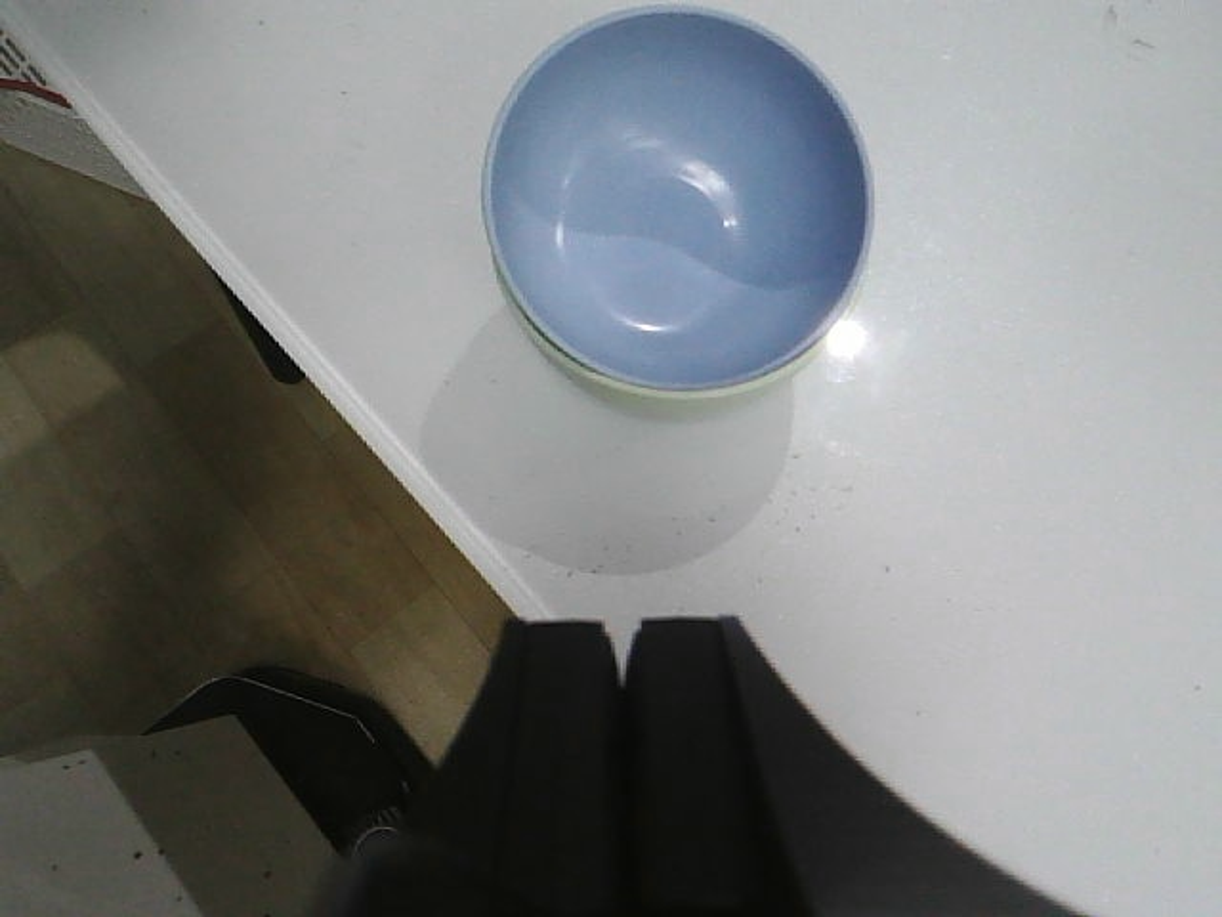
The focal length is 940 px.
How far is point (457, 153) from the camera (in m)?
0.42
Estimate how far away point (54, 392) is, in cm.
124.1
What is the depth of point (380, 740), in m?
1.02
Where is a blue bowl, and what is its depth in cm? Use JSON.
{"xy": [676, 186], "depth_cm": 37.8}
